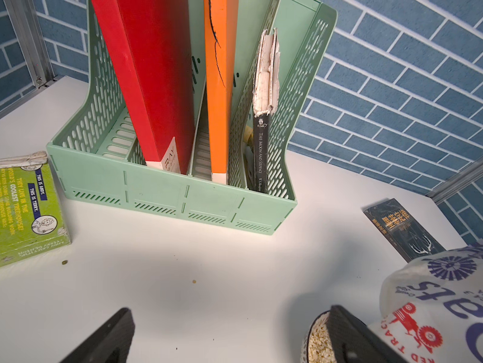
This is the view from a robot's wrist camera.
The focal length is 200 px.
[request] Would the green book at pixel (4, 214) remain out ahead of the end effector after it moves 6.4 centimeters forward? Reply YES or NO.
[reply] YES
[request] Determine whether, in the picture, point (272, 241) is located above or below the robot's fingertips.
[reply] above
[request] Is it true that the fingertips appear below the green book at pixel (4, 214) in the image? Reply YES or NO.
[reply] YES
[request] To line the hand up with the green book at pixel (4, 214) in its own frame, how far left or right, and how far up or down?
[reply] 25.5 centimeters left; 3.4 centimeters down
